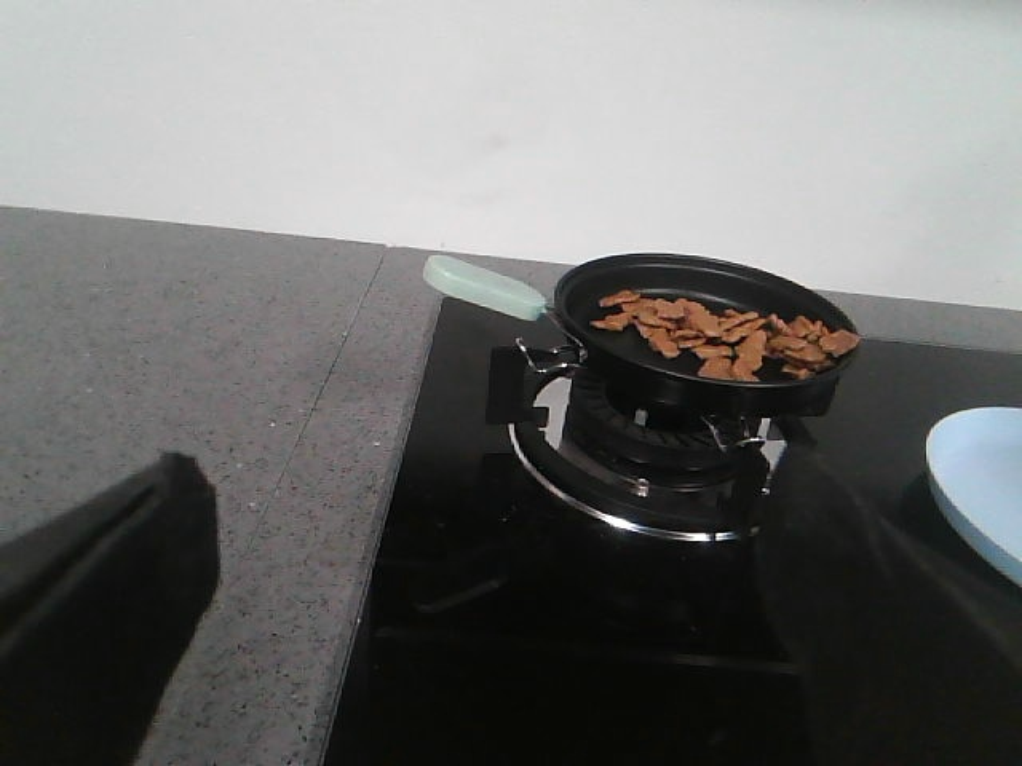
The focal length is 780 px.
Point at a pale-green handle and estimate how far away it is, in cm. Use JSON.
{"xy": [470, 283], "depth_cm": 37.6}
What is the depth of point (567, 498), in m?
0.412
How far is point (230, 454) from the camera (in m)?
0.431
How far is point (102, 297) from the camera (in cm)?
57.1
